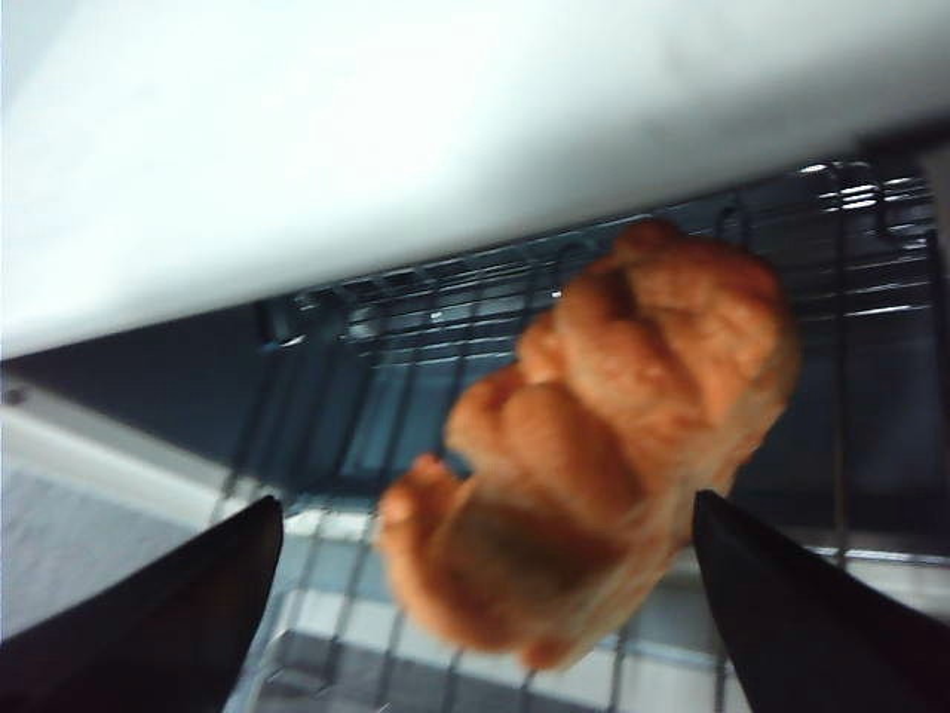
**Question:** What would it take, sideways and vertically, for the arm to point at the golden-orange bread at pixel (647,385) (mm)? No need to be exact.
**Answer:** right by 30, then up by 21

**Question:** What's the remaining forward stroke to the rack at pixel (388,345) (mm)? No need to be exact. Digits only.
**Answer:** 200

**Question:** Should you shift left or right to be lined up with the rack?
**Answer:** left

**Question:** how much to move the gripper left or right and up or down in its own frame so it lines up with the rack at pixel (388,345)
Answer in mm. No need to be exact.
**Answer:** left by 48, then down by 41

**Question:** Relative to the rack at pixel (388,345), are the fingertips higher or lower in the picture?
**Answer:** lower

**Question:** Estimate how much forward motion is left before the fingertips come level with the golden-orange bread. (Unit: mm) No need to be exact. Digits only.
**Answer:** 12

